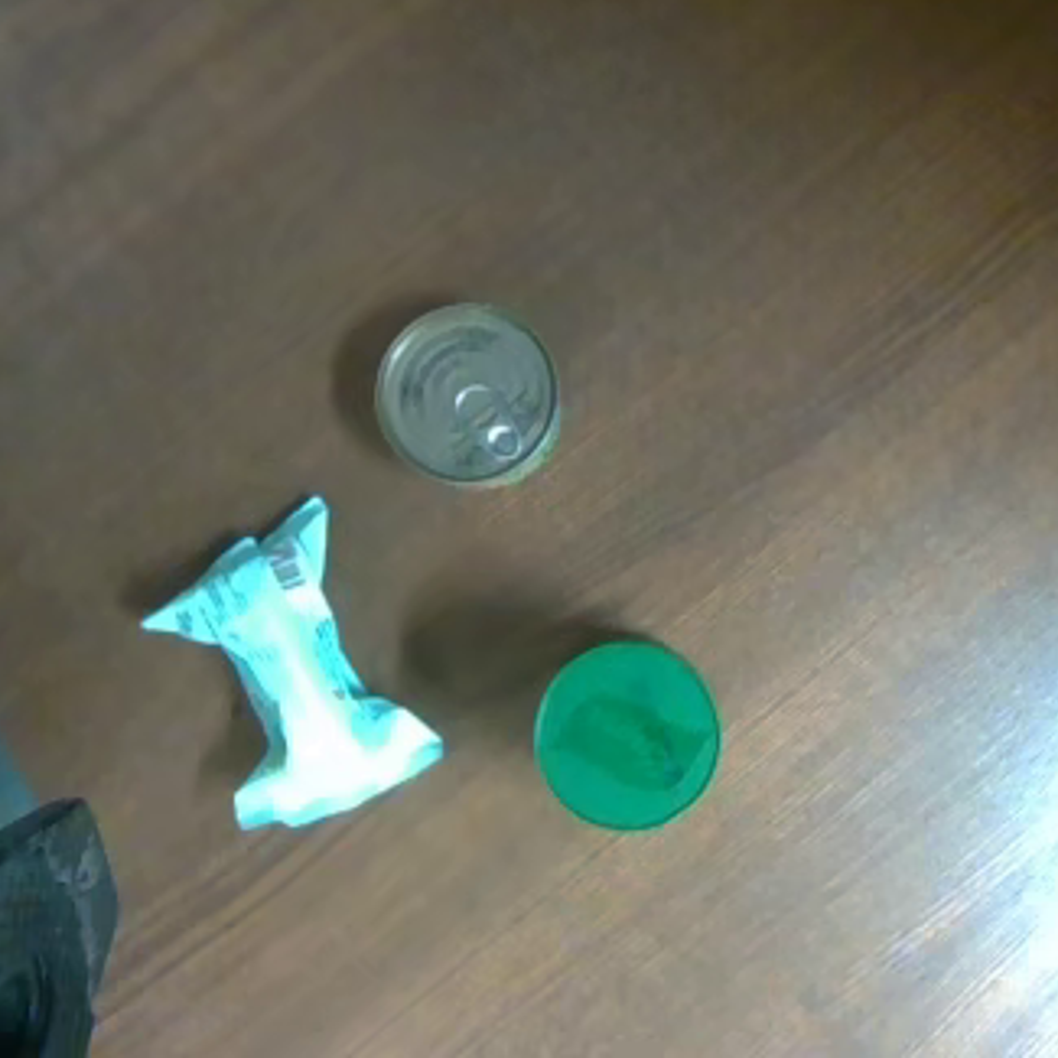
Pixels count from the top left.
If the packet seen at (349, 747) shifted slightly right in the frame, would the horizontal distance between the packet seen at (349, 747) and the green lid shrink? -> yes
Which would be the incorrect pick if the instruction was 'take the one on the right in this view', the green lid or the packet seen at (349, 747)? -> the packet
